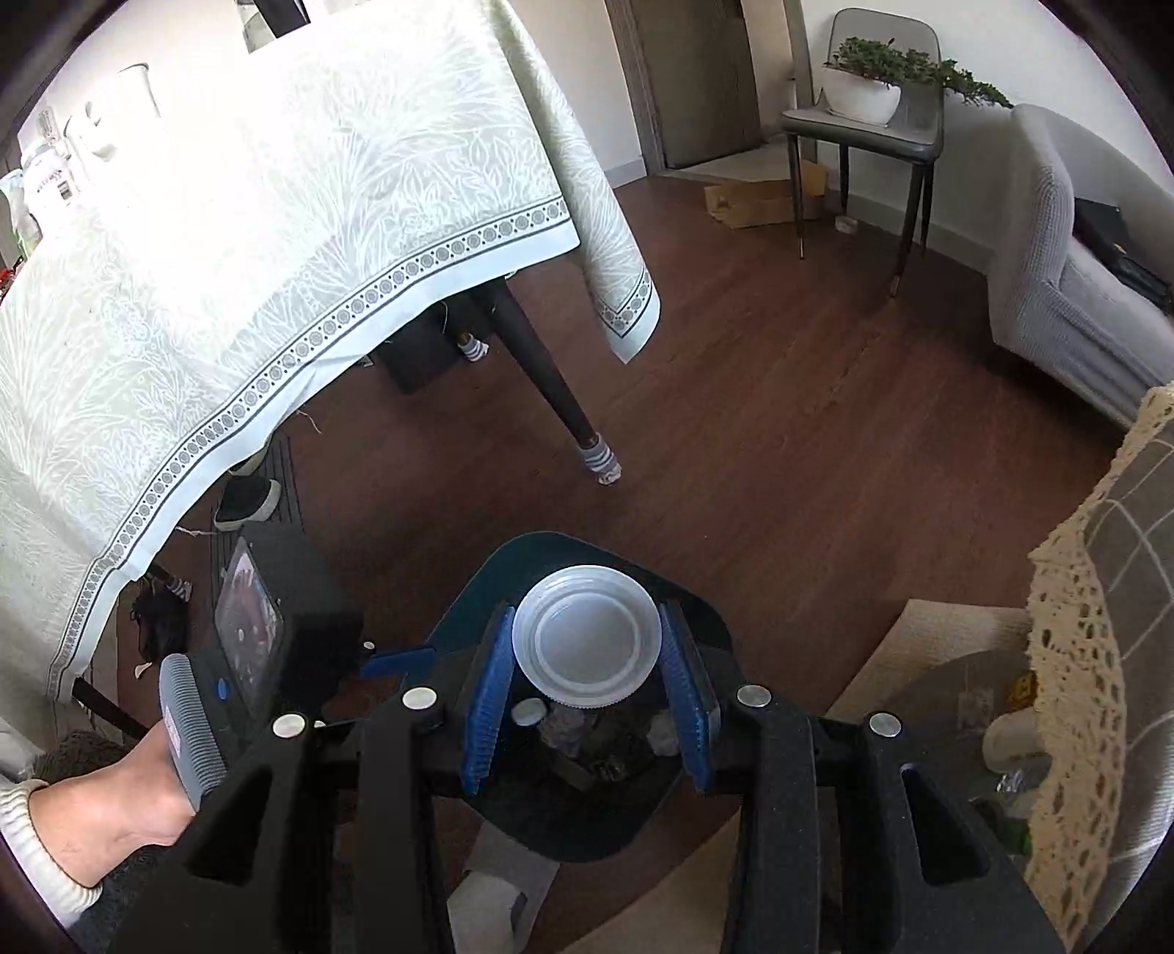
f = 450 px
the white round lid width across (inches): 1.7
depth at the white round lid (inches): 4.8
distance from the white round lid seen at (585, 637) to the pale patterned cloth seen at (257, 243) (inches): 13.1
